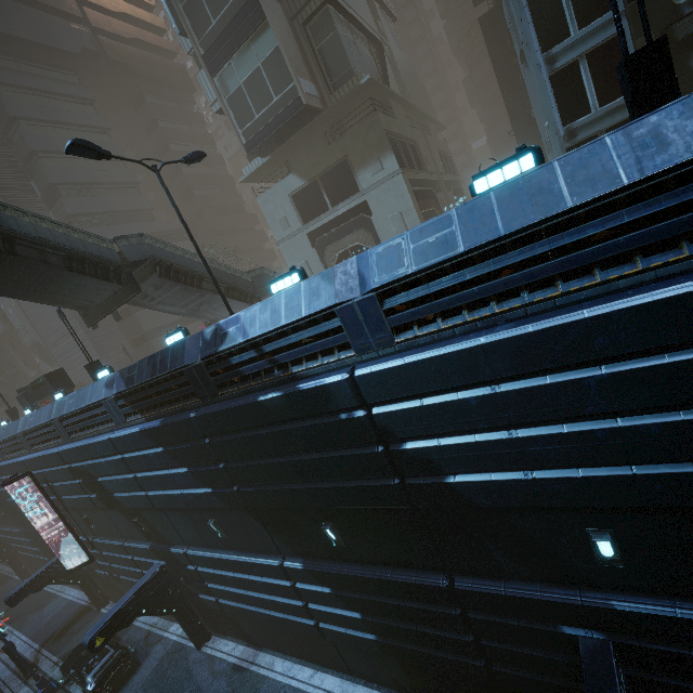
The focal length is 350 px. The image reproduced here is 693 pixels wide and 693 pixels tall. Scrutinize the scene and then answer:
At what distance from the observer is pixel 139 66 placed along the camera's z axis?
139ft

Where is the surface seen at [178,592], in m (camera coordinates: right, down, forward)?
(-8.27, 12.10, 17.02)

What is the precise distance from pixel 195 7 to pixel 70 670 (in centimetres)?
4029

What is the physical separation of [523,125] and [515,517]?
106 ft

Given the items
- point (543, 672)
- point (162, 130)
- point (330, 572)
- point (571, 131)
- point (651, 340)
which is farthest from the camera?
point (162, 130)

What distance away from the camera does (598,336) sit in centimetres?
511

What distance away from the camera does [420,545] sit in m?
8.79

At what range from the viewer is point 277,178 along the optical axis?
105 ft

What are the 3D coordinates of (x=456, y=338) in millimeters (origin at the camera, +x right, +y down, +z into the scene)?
(2048, -151, 6457)

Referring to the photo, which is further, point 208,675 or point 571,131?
point 208,675

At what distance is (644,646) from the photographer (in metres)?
6.83

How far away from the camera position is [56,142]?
33.0 m

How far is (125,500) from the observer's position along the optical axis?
1578 centimetres

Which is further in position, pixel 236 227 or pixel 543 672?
pixel 236 227

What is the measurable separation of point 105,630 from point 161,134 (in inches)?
1979

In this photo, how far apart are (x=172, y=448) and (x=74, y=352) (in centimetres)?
3289

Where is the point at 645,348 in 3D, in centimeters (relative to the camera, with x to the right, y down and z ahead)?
(425, 2, 491)

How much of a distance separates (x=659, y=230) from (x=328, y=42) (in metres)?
26.7

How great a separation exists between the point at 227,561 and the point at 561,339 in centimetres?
1425

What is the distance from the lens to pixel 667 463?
5.45m

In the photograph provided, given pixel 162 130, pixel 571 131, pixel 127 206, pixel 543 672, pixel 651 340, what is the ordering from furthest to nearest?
pixel 162 130
pixel 127 206
pixel 571 131
pixel 543 672
pixel 651 340

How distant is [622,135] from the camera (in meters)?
4.90

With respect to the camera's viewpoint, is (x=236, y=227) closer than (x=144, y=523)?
No
